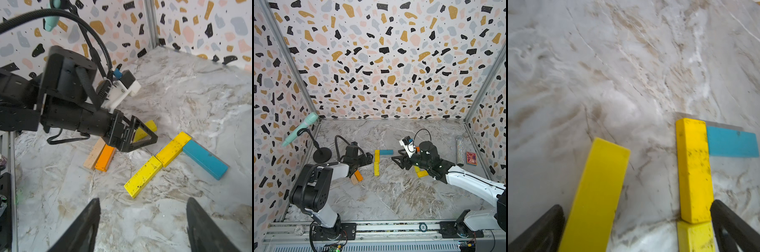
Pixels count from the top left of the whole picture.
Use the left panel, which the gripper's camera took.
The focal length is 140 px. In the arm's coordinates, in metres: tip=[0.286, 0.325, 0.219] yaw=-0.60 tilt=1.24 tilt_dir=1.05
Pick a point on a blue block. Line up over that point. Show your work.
Blue block: at (205, 161)
Spot straight below the gripper: (169, 244)
Gap right in the picture ~ 0.089 m
Gap up in the picture ~ 0.124 m
Picture right, in the arm's axes = (cos(yaw), sin(yaw)) = (cos(-0.60), sin(-0.60)) = (0.825, -0.565)
Picture up, in the arm's axes = (-sin(yaw), cos(yaw)) = (0.565, 0.825)
Move = gap right * picture right + gap up * picture up = 0.089 * (0.825, -0.565) + 0.124 * (0.565, 0.825) = (0.143, 0.052) m
Goal = tip + move = (0.286, 0.325) + (0.143, 0.052) = (0.429, 0.377) m
Length of the move = sqrt(0.143**2 + 0.052**2) = 0.152 m
Lined up to begin with (within 0.02 m)? 0.152 >= 0.02, so no
